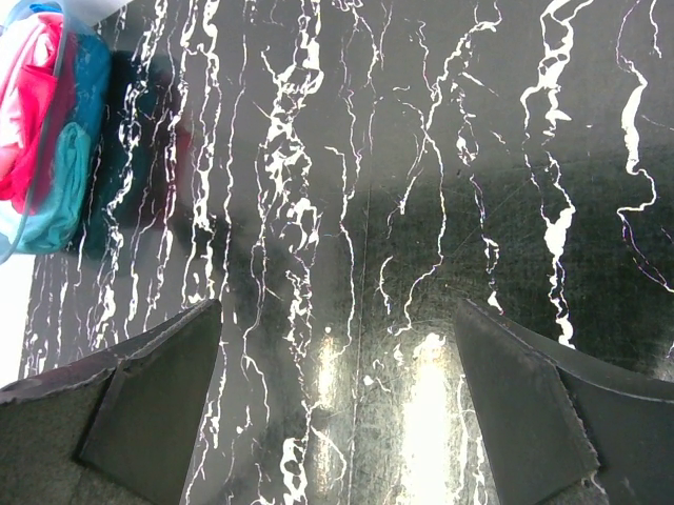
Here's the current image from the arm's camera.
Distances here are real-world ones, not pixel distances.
What is the direct line distance between point (606, 71) and point (282, 419)?
Answer:
31.8 cm
Which is closer: point (282, 419), point (58, 331)?
Answer:
point (282, 419)
Now determine: point (606, 71) or point (387, 126), which is farther from the camera?
Answer:
point (387, 126)
What's the depth of point (347, 400) in this frame?
Answer:
29.4 cm
Using depth, how far is point (58, 331) from point (387, 126)?
Answer:
52.7 cm
Distance between point (519, 283) and point (347, 400) please
Answer:
14.3 cm
Camera-to-point (305, 258) range?
Answer:
33.1 cm
